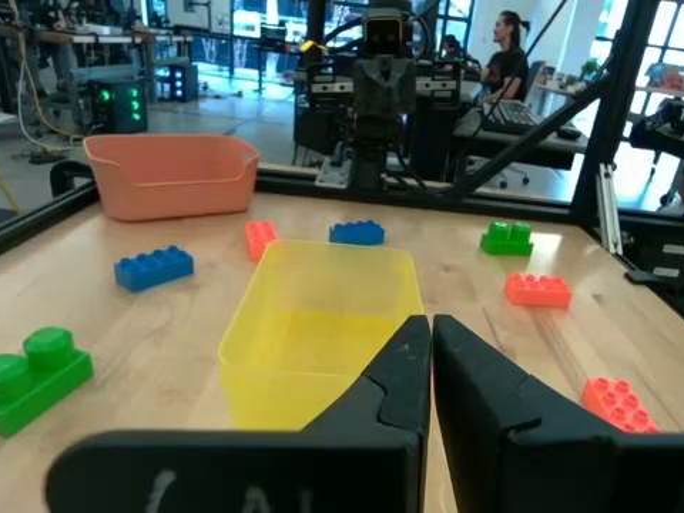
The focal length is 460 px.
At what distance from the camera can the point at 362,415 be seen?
0.202 feet

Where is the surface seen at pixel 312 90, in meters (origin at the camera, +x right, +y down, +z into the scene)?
(-0.033, -0.197, 0.554)

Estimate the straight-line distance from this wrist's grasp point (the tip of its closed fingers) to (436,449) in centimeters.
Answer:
21.3

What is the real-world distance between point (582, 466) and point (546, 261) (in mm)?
604

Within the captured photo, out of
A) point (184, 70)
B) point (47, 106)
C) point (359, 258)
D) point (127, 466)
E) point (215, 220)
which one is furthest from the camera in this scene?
point (184, 70)

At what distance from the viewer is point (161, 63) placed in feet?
15.965

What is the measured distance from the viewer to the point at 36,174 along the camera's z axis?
3.460 m

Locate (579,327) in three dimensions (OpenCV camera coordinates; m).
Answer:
(0.237, 0.071, 0.439)

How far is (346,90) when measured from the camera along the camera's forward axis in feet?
1.817

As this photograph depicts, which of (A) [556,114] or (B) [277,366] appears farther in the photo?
(A) [556,114]

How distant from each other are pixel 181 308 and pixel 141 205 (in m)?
0.215

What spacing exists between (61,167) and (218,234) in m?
0.270

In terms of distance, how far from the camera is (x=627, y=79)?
629 millimetres

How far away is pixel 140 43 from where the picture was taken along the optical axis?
4756 millimetres

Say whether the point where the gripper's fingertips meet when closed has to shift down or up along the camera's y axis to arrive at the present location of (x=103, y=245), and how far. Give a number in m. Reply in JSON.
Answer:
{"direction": "up", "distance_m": 0.031}

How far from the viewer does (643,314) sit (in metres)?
0.473

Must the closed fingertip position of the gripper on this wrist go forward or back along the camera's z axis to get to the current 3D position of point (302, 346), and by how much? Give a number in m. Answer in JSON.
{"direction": "forward", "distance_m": 0.275}

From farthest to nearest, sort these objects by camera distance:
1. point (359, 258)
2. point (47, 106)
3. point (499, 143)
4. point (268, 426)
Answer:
point (47, 106)
point (499, 143)
point (359, 258)
point (268, 426)

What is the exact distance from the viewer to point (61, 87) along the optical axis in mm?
4524

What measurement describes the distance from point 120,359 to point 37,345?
6.0cm

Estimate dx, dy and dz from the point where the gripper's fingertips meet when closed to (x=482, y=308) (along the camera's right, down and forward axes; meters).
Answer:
(0.123, 0.033, 0.352)

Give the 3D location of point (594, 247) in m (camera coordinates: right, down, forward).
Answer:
(0.371, -0.014, 0.644)

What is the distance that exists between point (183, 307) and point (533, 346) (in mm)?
318

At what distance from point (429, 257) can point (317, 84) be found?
0.247 metres

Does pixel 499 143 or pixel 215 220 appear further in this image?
pixel 499 143

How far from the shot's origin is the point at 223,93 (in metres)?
5.335

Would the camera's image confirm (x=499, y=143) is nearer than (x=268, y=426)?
No
